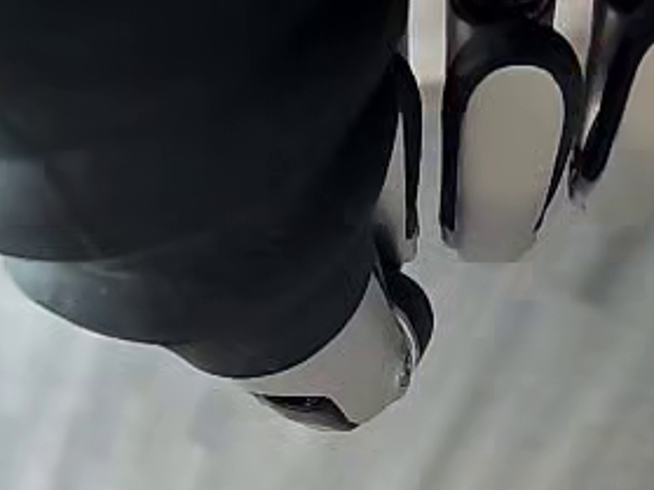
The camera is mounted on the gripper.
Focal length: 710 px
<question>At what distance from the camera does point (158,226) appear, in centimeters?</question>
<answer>around 6.5 centimeters</answer>
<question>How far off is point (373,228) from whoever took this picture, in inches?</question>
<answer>around 3.6 inches</answer>
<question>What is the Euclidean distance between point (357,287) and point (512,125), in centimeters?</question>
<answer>around 3.0 centimeters</answer>
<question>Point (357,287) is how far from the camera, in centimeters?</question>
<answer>around 9.2 centimeters</answer>
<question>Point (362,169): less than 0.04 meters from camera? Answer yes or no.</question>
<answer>no</answer>
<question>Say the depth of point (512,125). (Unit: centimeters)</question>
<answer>around 9.4 centimeters</answer>
